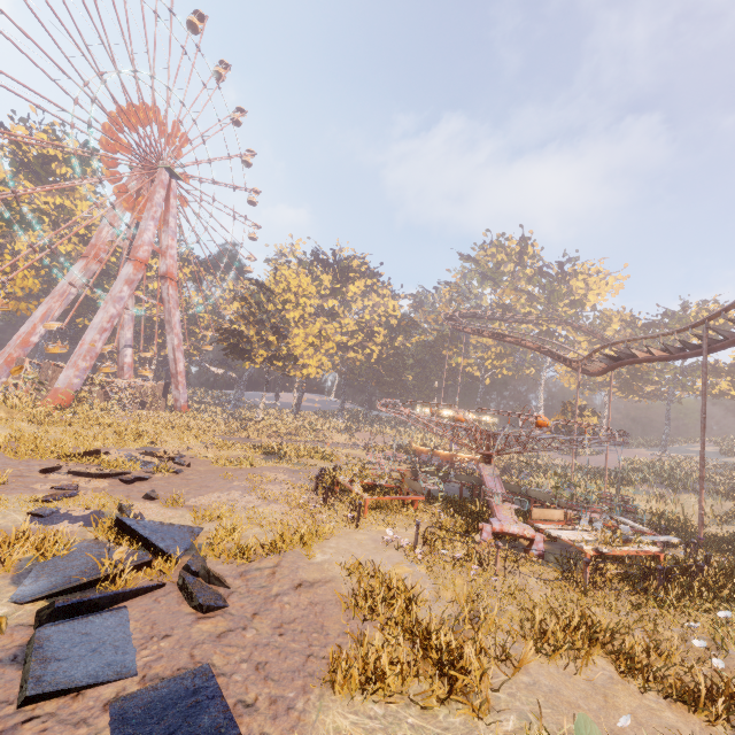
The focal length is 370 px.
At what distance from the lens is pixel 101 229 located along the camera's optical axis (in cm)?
3900

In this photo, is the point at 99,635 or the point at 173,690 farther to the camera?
the point at 99,635

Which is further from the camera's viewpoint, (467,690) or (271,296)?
(271,296)

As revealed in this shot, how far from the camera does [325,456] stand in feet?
81.0

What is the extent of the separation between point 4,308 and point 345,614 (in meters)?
36.8

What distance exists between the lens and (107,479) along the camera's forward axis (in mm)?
13070

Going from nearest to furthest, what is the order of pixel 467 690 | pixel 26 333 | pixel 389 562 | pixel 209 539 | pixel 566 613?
pixel 467 690 < pixel 566 613 < pixel 389 562 < pixel 209 539 < pixel 26 333

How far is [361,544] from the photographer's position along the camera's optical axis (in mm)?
9367

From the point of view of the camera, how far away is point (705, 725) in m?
4.91

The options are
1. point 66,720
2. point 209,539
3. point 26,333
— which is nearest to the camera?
point 66,720

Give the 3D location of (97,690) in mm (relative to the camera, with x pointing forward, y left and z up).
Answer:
(4207, 3096, -3701)

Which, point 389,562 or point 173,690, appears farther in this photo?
point 389,562

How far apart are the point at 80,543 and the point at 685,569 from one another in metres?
14.9

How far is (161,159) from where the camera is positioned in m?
41.0

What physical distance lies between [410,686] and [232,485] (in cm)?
1032

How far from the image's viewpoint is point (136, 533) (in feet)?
25.6

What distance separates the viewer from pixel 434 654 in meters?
5.20

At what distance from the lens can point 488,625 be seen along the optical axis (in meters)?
6.33

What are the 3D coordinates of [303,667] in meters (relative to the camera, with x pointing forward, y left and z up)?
(5.09, 0.88, -4.16)

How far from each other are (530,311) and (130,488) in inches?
2583

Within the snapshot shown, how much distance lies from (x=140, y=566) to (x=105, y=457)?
38.7 ft

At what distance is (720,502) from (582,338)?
3770cm

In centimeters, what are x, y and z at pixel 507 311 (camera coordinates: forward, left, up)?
(6862, -2606, 1040)
